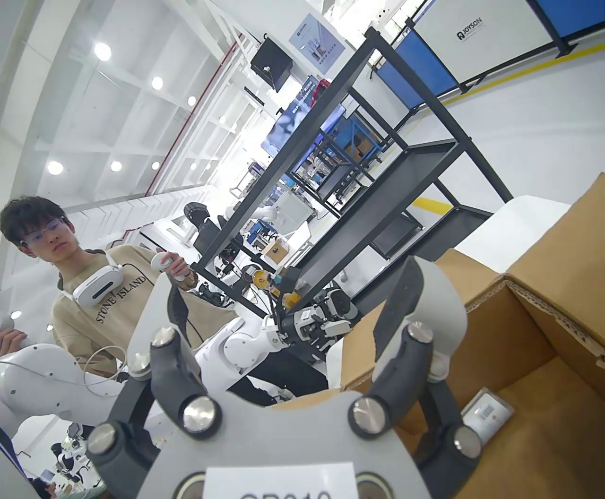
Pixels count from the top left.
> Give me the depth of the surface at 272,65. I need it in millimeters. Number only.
3180
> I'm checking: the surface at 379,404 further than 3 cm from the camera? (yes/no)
yes
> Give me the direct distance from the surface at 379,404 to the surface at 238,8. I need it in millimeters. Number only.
4442
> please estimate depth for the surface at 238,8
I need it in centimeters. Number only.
285.6
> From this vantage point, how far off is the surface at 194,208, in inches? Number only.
62.1
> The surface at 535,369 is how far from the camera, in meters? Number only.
0.254
